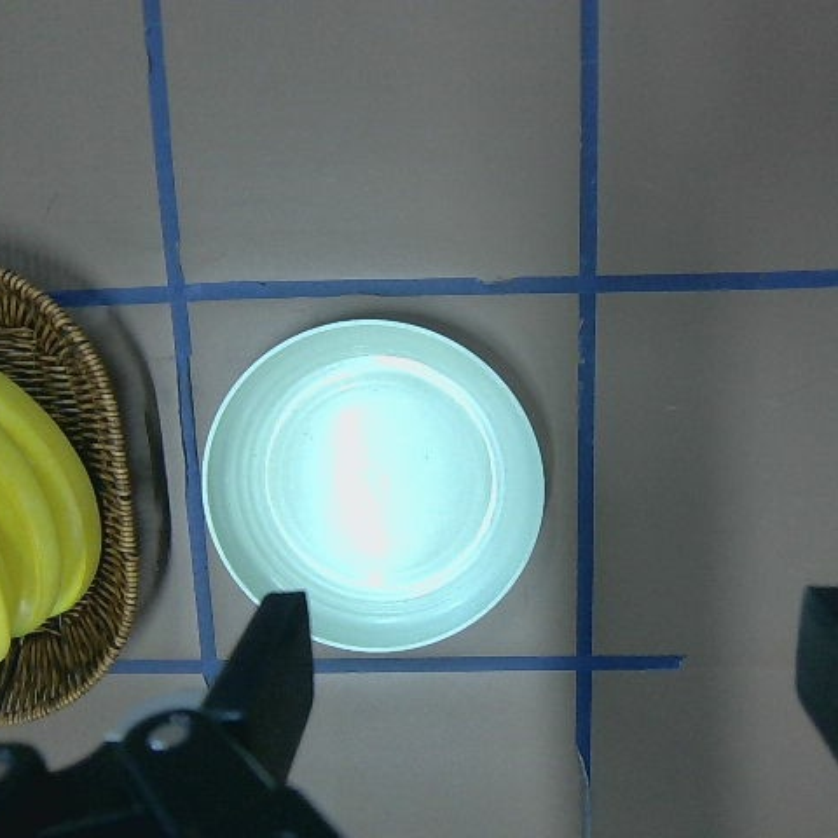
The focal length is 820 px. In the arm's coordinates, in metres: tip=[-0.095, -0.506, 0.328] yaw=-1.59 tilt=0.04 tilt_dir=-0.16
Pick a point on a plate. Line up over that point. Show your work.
Plate: at (372, 480)
Going straight down, the gripper lands at: (523, 390)
Gap right in the picture: about -0.090 m
Gap up in the picture: about -0.053 m
Picture right, in the arm's axes = (cos(yaw), sin(yaw)) = (cos(-1.59), sin(-1.59)) = (-0.019, -1.000)
Picture up, in the arm's axes = (-sin(yaw), cos(yaw)) = (1.000, -0.019)
Move = gap right * picture right + gap up * picture up = -0.090 * (-0.019, -1.000) + (-0.053) * (1.000, -0.019) = (-0.051, 0.091) m
Target = tip + move = (-0.095, -0.506) + (-0.051, 0.091) = (-0.146, -0.415) m
Distance to move = sqrt((-0.051)^2 + 0.091^2) = 0.104 m
Already lined up (within 0.02 m)? 0.104 >= 0.02, so no
